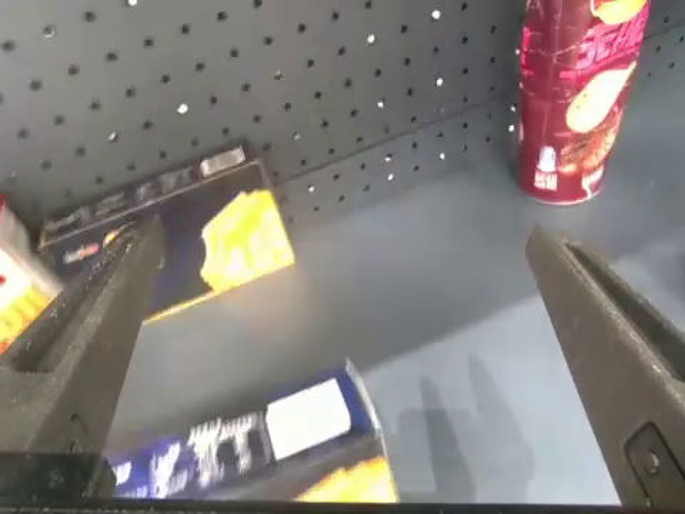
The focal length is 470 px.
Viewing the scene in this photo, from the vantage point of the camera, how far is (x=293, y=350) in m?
0.322

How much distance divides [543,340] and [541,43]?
18.5 cm

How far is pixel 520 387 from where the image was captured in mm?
281

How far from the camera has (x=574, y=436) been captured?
0.258 meters

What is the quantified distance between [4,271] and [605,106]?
1.311ft

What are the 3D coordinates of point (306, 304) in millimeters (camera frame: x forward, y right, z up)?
(348, -27, -35)

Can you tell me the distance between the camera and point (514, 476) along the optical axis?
248mm

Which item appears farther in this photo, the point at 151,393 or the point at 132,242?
the point at 151,393

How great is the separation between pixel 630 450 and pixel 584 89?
29.2 centimetres

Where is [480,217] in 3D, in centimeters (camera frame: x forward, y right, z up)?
(38.4, 11.0, 3.2)

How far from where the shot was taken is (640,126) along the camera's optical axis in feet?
1.447

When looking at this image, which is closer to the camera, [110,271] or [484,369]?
[110,271]

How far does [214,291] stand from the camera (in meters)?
0.368

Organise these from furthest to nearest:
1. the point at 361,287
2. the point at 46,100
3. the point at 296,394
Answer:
the point at 361,287 → the point at 46,100 → the point at 296,394

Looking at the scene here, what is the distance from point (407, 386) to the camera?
291 millimetres

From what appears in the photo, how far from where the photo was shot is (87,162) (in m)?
0.302

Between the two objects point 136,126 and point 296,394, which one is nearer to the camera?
point 296,394

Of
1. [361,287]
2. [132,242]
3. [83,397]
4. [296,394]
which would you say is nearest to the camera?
[83,397]

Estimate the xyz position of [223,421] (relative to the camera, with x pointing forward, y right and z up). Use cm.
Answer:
(17.8, -4.6, -6.4)

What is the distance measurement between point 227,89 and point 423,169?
185 mm

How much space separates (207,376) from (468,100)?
0.974 ft

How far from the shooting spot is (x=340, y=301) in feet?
1.134

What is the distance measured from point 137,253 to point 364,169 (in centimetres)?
31.3
